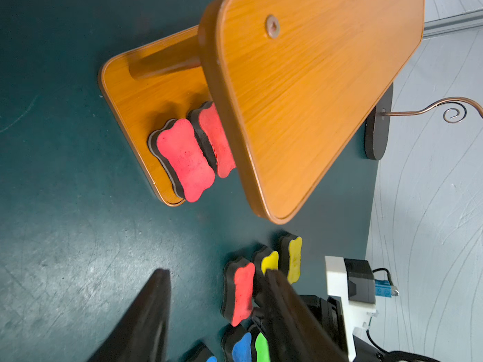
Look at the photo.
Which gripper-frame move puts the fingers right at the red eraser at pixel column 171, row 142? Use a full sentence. From the current fingertip position, the red eraser at pixel column 171, row 142 is reached by moving 1.5 inches left, 0.3 inches up and 4.6 inches forward.
